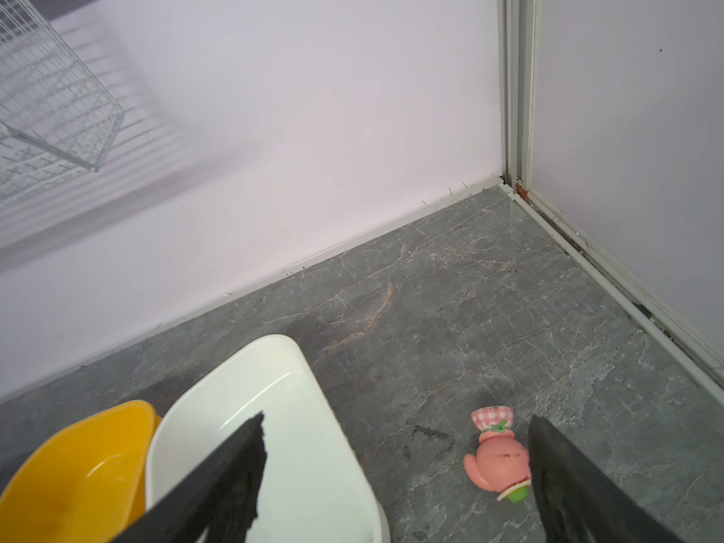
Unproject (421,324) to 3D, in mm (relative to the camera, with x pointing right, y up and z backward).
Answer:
(75, -59, -366)

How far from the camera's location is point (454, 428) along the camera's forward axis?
0.283m

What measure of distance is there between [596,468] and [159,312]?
63.9cm

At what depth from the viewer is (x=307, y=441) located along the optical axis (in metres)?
0.330

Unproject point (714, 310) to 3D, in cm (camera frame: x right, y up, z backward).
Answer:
(30.6, -3.2, -23.2)

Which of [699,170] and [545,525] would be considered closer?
[545,525]

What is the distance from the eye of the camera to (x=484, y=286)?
14.41 inches

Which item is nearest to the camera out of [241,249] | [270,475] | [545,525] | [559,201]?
[545,525]

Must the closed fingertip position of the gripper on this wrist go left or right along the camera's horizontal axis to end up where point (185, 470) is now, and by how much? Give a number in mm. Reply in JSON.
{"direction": "left", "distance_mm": 179}

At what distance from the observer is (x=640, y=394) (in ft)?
0.798

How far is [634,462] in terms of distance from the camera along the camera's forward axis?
8.72 inches

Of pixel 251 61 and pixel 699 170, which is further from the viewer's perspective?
pixel 251 61

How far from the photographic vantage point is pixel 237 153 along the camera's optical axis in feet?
1.380

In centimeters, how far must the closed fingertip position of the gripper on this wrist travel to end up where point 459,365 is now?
24.7

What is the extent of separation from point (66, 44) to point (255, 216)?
24.0 cm

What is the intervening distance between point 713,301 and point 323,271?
0.444 metres

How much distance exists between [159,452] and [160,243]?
28.2 cm

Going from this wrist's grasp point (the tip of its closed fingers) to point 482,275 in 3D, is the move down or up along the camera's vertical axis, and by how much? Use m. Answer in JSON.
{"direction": "up", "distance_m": 0.043}

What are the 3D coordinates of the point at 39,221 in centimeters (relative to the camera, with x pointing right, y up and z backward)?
(-41.1, 6.2, -44.1)

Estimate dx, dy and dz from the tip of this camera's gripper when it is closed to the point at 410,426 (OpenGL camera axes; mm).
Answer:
(40, -95, -204)

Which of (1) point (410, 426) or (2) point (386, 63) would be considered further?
(2) point (386, 63)

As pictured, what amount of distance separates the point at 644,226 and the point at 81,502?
0.670m

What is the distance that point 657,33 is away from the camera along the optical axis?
20.7cm

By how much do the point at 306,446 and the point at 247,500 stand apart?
0.866 feet

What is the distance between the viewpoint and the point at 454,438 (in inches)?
10.98

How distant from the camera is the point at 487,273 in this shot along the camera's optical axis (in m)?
0.375

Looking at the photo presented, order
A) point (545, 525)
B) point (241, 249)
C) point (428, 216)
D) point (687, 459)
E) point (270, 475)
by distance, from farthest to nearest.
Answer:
point (241, 249) > point (428, 216) > point (270, 475) > point (687, 459) > point (545, 525)
